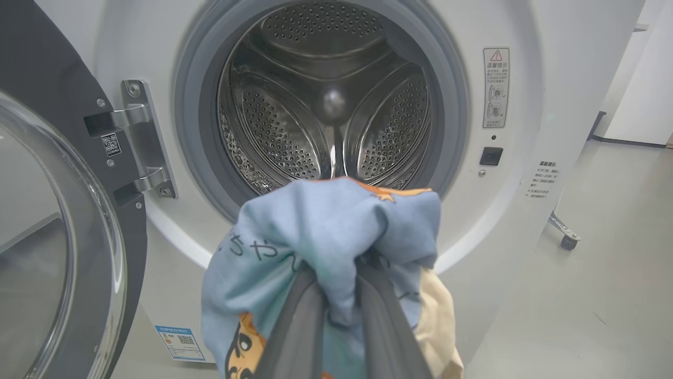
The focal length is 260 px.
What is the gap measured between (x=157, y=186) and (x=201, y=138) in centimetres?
8.9

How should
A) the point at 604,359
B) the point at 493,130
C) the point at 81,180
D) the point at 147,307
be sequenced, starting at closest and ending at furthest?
the point at 81,180, the point at 493,130, the point at 147,307, the point at 604,359

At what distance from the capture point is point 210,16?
0.768ft

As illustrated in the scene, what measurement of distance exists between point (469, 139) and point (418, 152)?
0.060 metres

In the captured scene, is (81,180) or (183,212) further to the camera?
(183,212)

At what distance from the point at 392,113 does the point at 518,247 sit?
242 millimetres

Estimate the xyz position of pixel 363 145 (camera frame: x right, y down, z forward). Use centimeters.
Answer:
(3.4, -7.6, 34.9)

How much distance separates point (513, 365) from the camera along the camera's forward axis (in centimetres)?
59.8

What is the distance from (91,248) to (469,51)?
0.411 meters

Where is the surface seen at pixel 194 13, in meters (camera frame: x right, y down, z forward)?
(-0.135, -0.176, 0.233)

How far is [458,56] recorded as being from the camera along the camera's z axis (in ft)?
0.858

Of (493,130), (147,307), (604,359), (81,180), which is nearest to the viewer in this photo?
(81,180)

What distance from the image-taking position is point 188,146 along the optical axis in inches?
11.67

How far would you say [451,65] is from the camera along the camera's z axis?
0.264 m

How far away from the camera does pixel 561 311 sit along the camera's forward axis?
2.528 ft

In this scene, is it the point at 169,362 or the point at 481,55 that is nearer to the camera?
the point at 481,55

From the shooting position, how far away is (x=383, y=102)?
32.0cm

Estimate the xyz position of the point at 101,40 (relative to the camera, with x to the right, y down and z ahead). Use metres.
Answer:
(-0.226, -0.154, 0.231)

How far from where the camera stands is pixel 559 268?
0.954m

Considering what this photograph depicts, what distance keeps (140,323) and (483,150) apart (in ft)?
2.299

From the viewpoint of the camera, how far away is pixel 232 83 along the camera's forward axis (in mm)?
310

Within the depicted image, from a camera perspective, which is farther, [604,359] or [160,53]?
[604,359]

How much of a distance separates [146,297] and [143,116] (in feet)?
0.948
